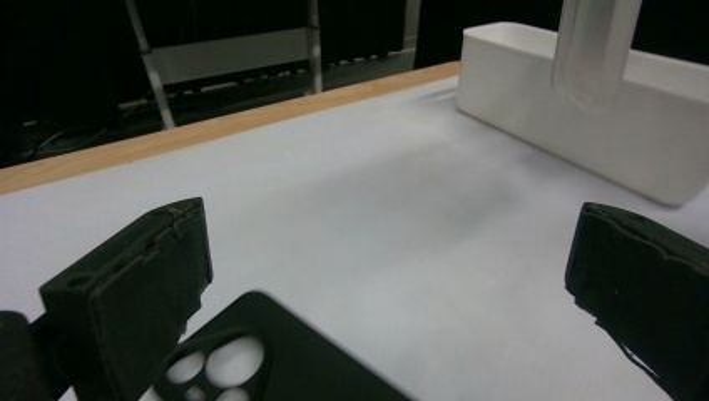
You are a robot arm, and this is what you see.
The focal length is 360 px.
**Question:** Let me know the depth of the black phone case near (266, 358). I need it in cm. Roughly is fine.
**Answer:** 19 centimetres.

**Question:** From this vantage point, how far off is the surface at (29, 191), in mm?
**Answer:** 317 millimetres.

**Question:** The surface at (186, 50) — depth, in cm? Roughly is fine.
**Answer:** 150 centimetres.

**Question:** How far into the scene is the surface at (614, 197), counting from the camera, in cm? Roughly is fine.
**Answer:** 33 centimetres.

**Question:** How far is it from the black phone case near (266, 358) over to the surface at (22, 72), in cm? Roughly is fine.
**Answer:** 185 centimetres.

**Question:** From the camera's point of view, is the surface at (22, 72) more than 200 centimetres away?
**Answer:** No.

